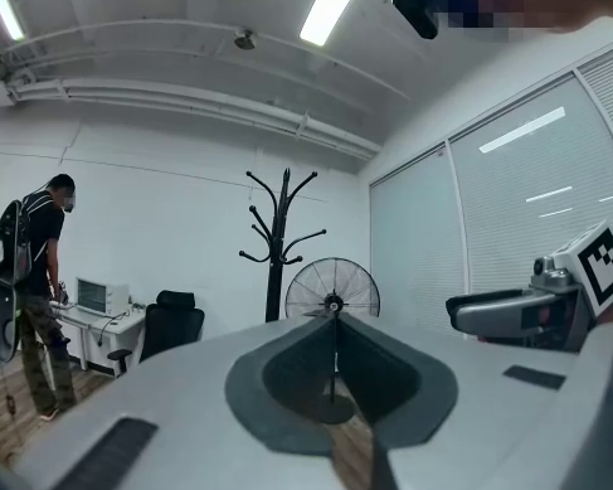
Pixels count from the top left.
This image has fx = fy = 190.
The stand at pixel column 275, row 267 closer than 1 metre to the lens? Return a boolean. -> True
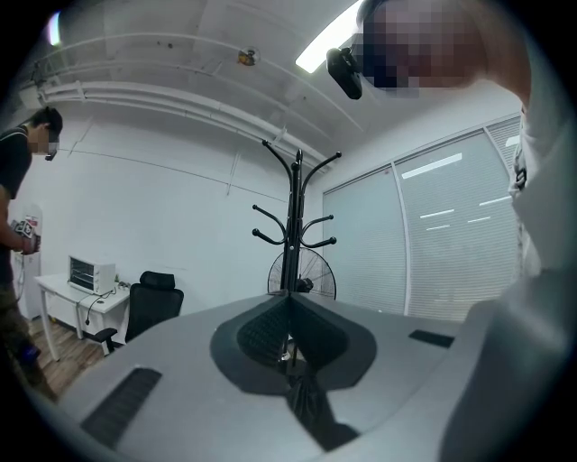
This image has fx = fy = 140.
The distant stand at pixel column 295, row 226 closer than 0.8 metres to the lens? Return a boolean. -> True
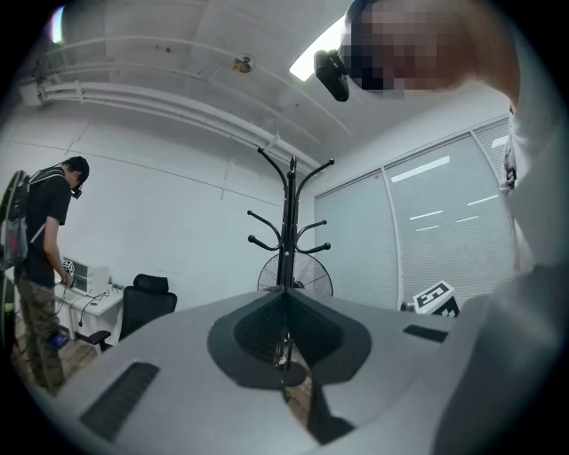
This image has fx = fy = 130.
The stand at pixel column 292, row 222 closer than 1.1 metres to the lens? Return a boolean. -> True
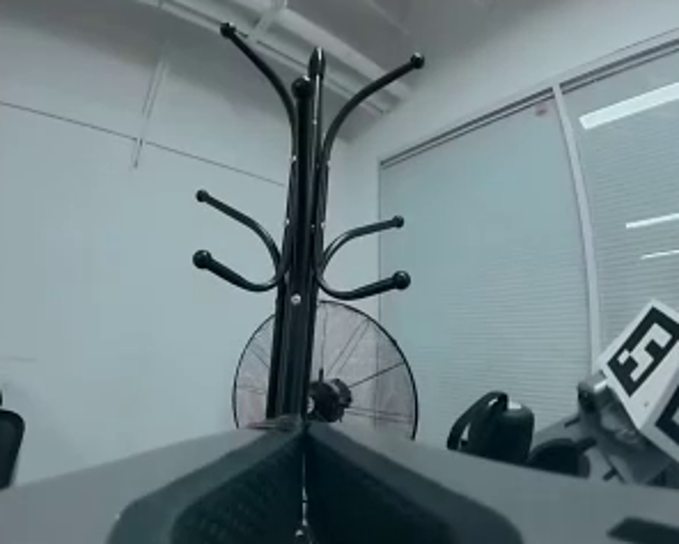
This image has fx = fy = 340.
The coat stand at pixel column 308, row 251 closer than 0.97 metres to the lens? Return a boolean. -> True
